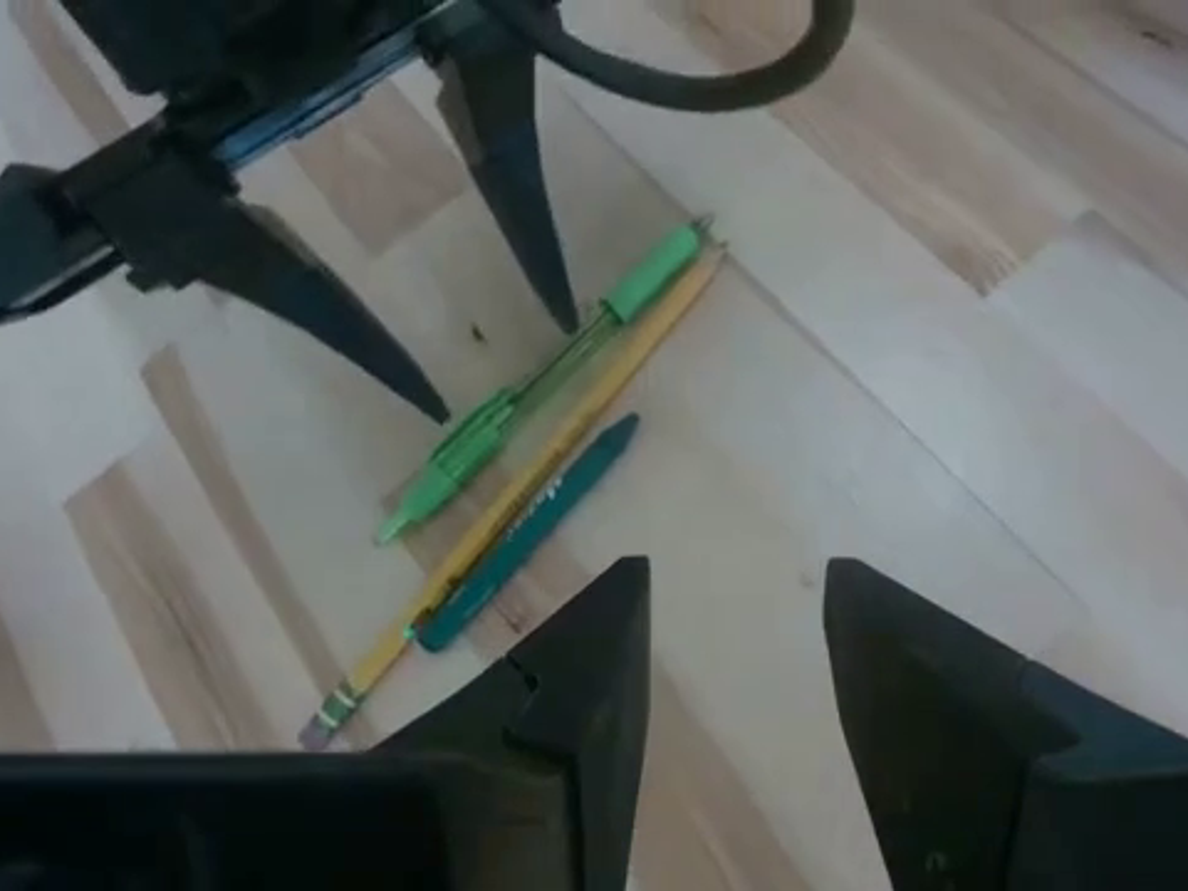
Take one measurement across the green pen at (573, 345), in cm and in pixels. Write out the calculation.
Real size ≈ 14.1 cm
Edge pixels: (377, 537), (703, 219)
Size in the image = √((703 − 377)² + (537 − 219)²) = 455 px
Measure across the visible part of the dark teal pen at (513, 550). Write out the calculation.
Real size ≈ 8.9 cm
Edge pixels: (425, 647), (634, 417)
Size in the image = √((634 − 425)² + (647 − 417)²) = 311 px
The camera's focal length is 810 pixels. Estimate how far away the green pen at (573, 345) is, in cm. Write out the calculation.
Distance from the camera = focal length × real size / size in the image = 810 × 14.1 / 455 = 25.1 cm
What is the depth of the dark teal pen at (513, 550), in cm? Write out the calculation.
Distance from the camera = focal length × real size / size in the image = 810 × 8.9 / 311 = 23.2 cm
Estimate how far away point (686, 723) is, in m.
0.214
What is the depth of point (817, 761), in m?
0.205
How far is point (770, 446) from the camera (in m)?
0.232
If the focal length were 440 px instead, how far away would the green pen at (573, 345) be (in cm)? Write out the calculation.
Distance from the camera = focal length × real size / size in the image = 440 × 14.1 / 455 = 13.6 cm
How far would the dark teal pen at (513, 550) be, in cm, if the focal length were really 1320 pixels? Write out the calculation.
Distance from the camera = focal length × real size / size in the image = 1320 × 8.9 / 311 = 37.8 cm
